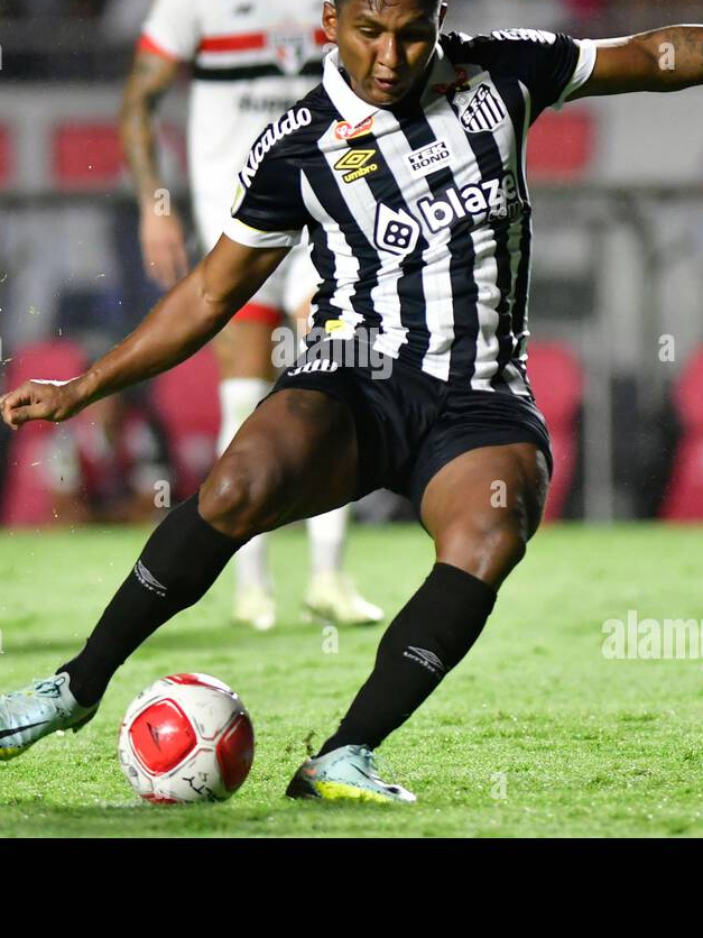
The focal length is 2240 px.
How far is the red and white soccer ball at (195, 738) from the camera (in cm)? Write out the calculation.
Edge pixels: (118, 738), (255, 738)
Real size ≈ 31.0 cm
Size in pixels = 255 − 118 = 137 px
Depth = focal length × real size / size in pixels = 2240 × 31.0 / 137 = 506.9 cm
